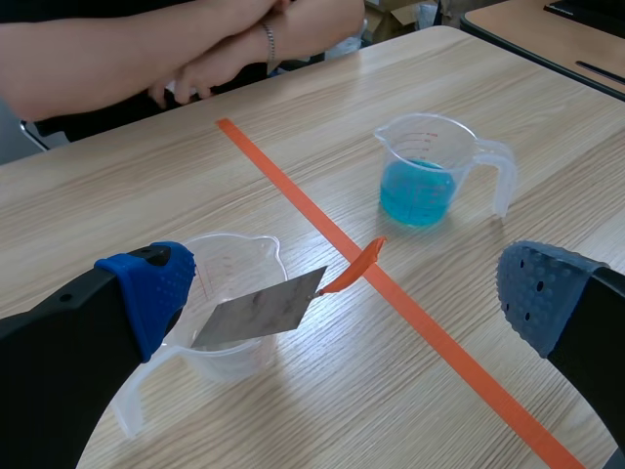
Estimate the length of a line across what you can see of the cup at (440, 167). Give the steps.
Real size ~ 12.0 cm
Endpoints: (383, 173), (513, 161)
Size in pixels = sqrt((513 - 383)**2 + (173 - 161)**2) = 131 px
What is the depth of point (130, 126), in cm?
50.9
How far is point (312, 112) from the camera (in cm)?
54.4
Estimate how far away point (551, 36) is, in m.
1.095
